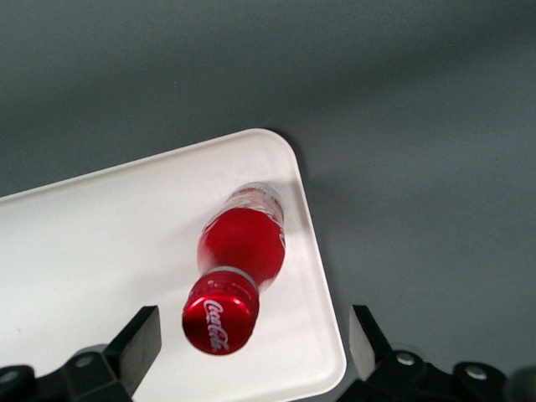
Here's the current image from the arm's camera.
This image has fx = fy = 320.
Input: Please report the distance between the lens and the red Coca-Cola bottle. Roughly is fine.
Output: 16 centimeters.
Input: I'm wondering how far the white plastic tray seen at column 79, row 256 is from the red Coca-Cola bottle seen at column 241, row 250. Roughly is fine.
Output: 21 centimeters.
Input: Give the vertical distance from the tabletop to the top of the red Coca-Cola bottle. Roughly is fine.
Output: 17 centimeters.
